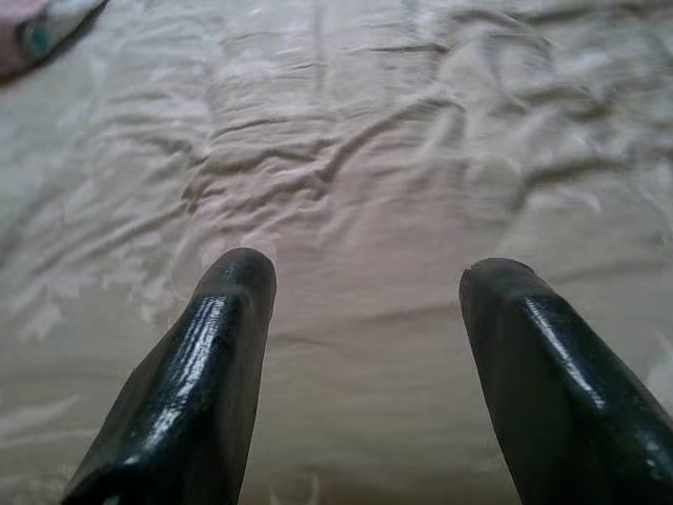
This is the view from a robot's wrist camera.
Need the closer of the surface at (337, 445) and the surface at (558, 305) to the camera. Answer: surface at (558, 305)
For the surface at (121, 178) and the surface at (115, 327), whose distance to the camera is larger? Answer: surface at (121, 178)
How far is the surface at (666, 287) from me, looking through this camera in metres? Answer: 0.303
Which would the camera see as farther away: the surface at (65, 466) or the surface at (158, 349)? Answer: surface at (65, 466)
